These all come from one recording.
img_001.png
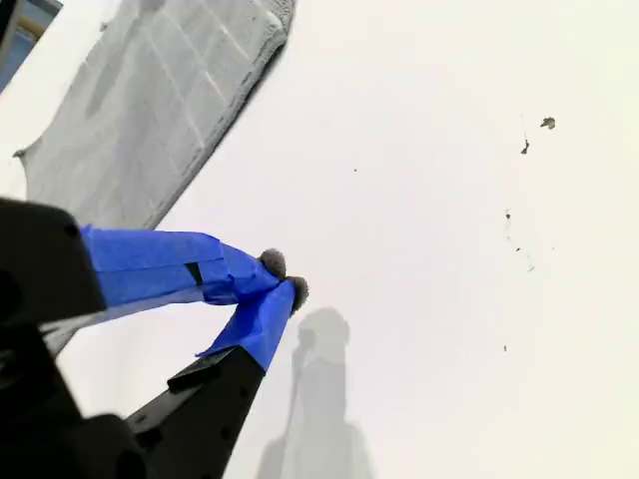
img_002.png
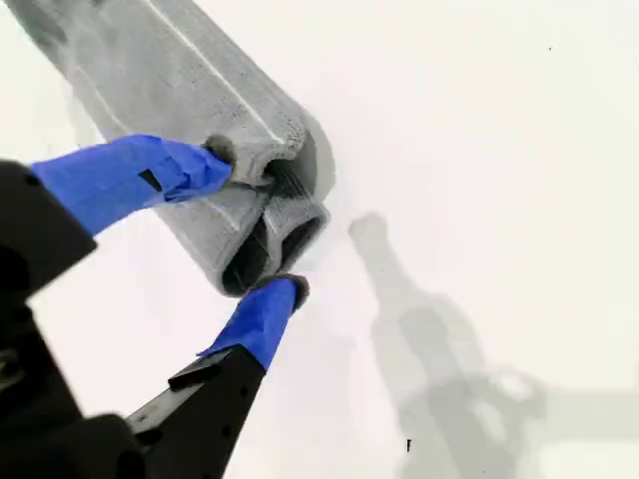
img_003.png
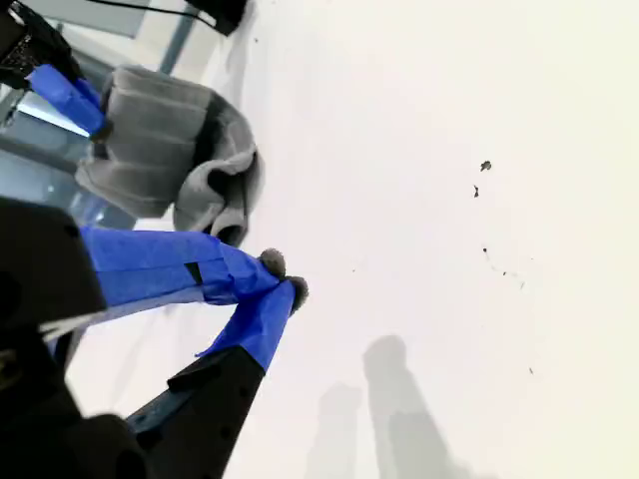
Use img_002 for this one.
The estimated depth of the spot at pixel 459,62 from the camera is 0.162 metres.
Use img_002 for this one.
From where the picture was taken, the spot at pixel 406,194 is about 0.182 metres away.
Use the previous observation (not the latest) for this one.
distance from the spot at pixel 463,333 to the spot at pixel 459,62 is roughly 0.102 metres
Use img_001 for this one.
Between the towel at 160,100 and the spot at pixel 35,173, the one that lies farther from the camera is the spot at pixel 35,173.
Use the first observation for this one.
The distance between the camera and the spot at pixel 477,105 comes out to 0.144 metres.
